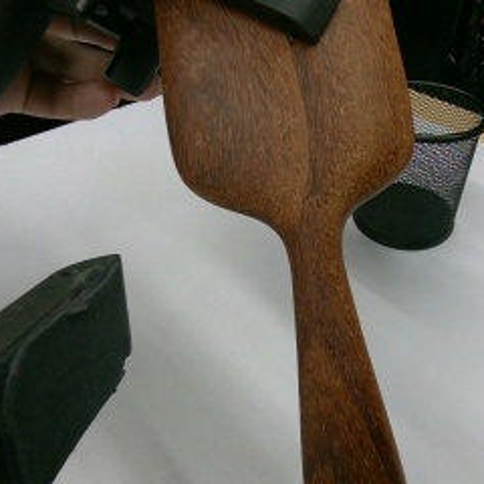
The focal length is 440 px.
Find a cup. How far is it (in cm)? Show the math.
Position in the image: (404, 218)
Edge pixels: (392, 246), (460, 91)
Size in pixels = √((460 − 392)² + (246 − 91)²) = 169 px
True size ≈ 12.5 cm
Distance = focal length × true size / size in pixels = 440 × 12.5 / 169 = 32.5 cm
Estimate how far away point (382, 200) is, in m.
0.32
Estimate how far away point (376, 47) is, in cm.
14.6
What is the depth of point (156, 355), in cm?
26.7
